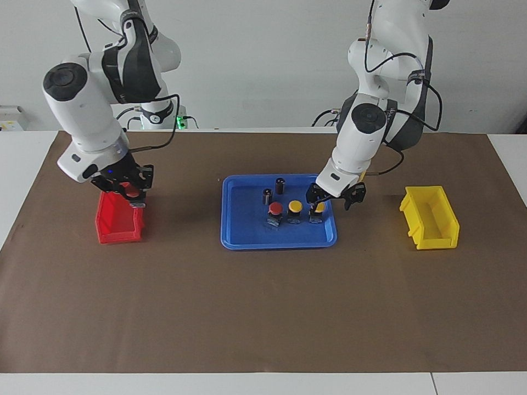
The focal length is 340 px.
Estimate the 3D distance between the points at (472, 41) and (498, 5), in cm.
17.3
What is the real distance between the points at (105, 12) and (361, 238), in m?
0.848
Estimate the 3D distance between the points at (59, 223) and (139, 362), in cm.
49.1
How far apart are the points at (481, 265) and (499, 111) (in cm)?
152.3
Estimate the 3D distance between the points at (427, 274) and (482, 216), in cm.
30.1
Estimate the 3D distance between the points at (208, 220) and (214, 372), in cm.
41.7
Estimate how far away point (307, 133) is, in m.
1.247
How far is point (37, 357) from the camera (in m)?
0.792
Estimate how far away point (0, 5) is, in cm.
143.1
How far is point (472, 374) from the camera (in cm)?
78.8
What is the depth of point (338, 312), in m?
0.866
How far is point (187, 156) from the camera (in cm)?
117.0
